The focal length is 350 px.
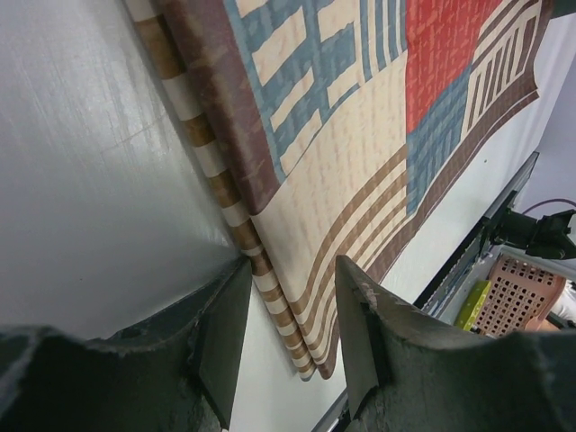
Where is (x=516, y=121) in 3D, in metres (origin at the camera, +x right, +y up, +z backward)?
(0.323, 0.136, -0.505)

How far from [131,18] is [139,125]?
0.025 m

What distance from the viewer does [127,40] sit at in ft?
0.269

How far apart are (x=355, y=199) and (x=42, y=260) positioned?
0.155 m

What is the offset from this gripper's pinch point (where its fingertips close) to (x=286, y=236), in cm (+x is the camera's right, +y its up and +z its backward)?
(-0.1, 1.0, -1.0)

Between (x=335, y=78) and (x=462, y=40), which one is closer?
(x=335, y=78)

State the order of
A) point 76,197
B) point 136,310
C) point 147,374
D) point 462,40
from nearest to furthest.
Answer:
1. point 147,374
2. point 76,197
3. point 136,310
4. point 462,40

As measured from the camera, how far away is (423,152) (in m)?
0.258

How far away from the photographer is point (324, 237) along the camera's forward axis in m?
0.190

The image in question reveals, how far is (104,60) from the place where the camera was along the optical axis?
80 millimetres

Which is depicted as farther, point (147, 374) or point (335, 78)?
point (335, 78)

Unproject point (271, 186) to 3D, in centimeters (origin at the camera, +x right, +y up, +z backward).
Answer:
(-0.9, 1.1, -13.7)

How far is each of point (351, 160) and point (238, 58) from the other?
0.095 meters

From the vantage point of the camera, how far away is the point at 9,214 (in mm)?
77

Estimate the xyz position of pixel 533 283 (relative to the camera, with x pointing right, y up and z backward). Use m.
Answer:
(0.677, -0.194, -0.982)

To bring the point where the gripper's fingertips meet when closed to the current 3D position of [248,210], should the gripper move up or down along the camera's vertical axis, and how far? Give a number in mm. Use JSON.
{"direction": "up", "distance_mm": 21}

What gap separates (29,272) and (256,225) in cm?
7.5

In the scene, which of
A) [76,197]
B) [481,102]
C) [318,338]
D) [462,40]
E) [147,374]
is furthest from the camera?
[481,102]

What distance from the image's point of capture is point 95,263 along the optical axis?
9.7cm

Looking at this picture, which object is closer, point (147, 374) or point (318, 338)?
point (147, 374)

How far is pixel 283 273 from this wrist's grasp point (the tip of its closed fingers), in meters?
0.018

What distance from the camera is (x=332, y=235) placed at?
19.7cm

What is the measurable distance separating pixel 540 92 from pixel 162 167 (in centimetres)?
67.4

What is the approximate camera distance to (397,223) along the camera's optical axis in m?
0.272

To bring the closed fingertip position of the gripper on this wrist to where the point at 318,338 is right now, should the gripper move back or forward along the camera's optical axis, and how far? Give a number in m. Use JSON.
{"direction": "forward", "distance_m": 0.065}

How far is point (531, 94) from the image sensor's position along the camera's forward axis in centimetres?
48.3

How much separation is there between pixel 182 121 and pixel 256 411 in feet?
0.607
